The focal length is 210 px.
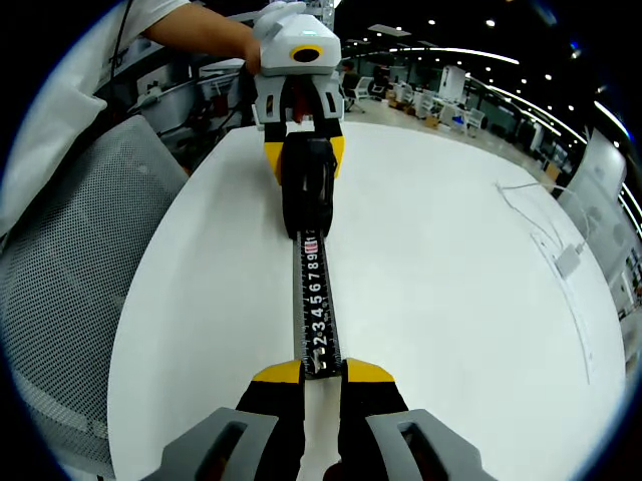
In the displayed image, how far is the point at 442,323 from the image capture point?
14.5cm

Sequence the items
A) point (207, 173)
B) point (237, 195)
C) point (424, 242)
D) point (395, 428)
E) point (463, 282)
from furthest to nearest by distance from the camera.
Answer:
point (207, 173), point (237, 195), point (424, 242), point (463, 282), point (395, 428)

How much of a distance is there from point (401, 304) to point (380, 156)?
0.897ft

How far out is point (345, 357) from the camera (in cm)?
12.8

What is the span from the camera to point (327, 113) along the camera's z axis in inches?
7.59

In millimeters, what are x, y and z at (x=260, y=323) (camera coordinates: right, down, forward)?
(-45, 49, 141)

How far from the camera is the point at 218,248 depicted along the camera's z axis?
18.3 cm

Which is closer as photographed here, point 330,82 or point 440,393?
point 440,393

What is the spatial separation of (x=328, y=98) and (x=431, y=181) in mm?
202

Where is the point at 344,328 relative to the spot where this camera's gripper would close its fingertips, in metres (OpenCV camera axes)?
(0.011, -0.010, 0.017)

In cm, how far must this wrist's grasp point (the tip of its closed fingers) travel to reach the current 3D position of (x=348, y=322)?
2.8

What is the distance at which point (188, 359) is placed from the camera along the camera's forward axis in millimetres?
116

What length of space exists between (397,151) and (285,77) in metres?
0.26

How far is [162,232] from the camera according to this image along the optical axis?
0.632 feet

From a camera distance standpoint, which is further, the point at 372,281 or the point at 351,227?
the point at 351,227

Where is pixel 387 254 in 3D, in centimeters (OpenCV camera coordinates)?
(5.9, 0.0, 18.8)

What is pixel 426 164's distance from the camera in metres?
0.33

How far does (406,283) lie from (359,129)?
415mm

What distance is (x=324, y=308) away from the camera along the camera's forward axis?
139 millimetres

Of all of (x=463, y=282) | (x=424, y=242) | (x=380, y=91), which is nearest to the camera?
(x=463, y=282)

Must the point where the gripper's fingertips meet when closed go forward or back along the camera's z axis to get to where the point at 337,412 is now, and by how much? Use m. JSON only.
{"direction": "back", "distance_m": 0.021}

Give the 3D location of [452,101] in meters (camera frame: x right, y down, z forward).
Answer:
(2.858, -3.376, 3.133)

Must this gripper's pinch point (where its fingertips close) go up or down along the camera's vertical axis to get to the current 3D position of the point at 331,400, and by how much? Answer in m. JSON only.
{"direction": "down", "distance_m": 0.029}

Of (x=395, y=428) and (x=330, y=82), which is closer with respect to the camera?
(x=395, y=428)

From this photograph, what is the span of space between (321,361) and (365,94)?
4.04 metres

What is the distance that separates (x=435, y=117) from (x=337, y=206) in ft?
13.70

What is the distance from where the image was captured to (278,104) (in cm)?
17.6
